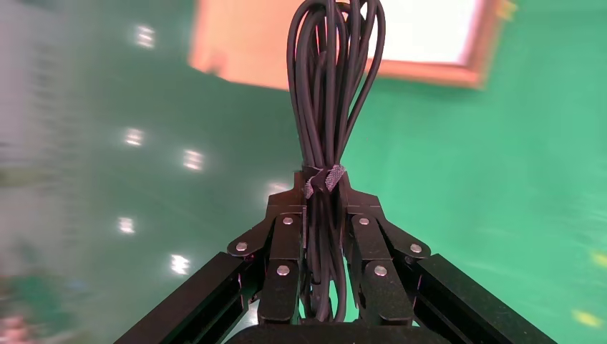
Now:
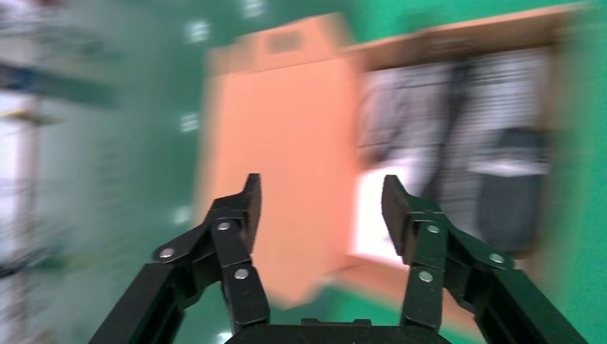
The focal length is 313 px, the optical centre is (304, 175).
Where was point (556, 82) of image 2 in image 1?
out of view
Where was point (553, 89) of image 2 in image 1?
out of view
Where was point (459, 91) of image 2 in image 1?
out of view
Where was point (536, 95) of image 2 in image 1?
out of view
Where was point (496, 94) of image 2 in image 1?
out of view
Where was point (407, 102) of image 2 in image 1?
out of view
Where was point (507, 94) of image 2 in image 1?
out of view
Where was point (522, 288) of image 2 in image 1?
on the gripper
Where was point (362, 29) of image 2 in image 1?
out of view
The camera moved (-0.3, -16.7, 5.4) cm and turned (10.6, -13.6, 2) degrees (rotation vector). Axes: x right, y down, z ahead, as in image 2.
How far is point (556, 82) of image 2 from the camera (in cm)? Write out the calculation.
Match in image 1: out of view, so can't triangulate
Depth ≈ 25.8 cm
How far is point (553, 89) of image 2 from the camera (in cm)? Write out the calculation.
Match in image 1: out of view, so can't triangulate
Depth ≈ 25.9 cm
